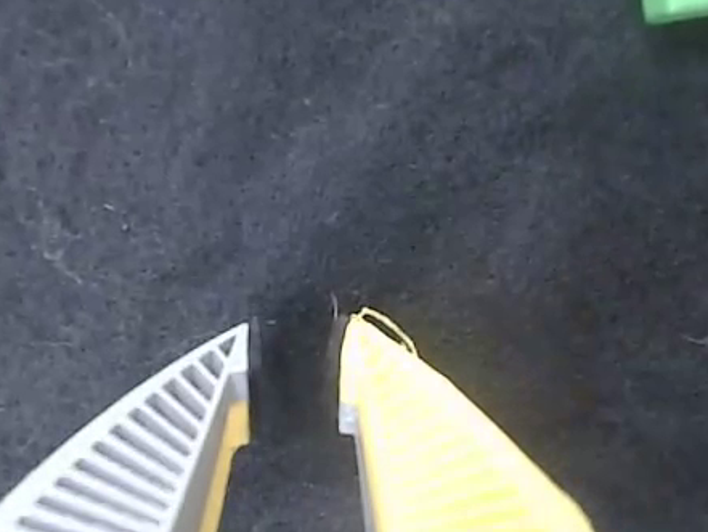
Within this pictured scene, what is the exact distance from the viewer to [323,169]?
0.120 m

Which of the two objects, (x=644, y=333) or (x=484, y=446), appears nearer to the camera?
(x=484, y=446)

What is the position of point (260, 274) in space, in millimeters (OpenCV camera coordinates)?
(-16, 1, 123)

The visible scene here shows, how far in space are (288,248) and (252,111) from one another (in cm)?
2.3

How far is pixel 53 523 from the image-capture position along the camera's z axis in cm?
8.2

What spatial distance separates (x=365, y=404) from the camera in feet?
0.354

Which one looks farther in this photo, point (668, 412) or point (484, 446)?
point (668, 412)

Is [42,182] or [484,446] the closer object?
[484,446]

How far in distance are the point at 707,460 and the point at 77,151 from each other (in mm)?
120

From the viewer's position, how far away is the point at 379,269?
12.4cm

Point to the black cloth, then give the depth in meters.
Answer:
(42, 102), 0.116 meters

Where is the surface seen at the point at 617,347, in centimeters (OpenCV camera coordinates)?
(4.4, 1.4, 12.9)

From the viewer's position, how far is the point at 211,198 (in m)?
0.120

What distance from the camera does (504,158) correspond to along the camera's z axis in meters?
0.121

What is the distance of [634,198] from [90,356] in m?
0.095

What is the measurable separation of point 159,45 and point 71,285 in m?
0.043

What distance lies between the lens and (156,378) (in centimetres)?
10.7

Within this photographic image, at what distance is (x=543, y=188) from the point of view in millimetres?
122
